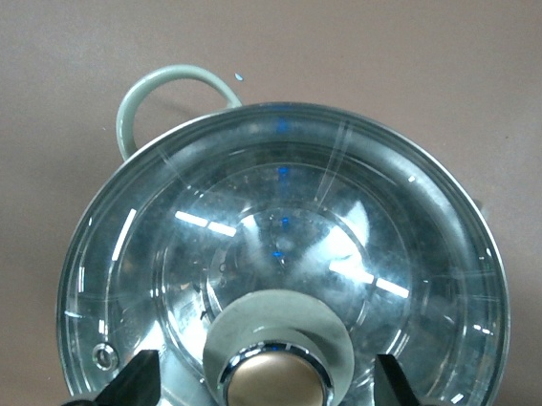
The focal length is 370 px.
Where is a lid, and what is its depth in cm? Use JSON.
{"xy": [152, 253], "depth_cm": 21.3}
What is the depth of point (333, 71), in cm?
30.8
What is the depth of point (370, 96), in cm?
31.0
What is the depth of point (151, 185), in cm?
19.3
